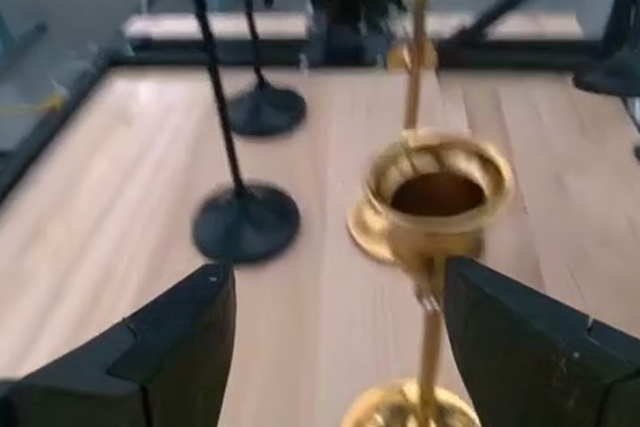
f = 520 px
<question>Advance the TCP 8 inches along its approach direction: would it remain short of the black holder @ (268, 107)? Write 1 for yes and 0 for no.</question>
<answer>1</answer>
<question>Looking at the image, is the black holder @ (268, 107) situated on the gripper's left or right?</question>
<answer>left</answer>
